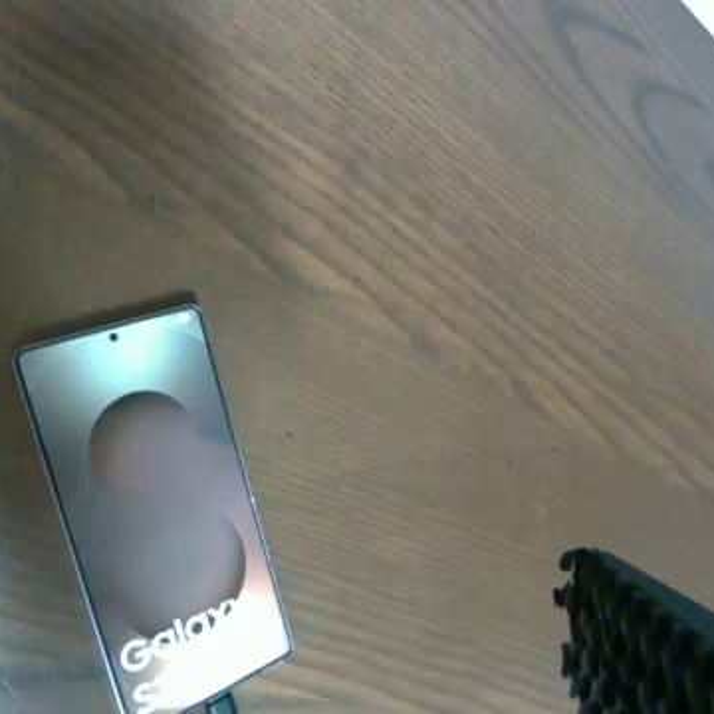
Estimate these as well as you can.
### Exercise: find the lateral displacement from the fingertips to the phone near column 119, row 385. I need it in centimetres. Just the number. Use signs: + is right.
-6.6

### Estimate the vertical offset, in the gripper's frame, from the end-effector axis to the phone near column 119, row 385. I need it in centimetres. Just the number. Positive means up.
-5.1

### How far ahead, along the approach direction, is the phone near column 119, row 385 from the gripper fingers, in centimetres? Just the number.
15.4

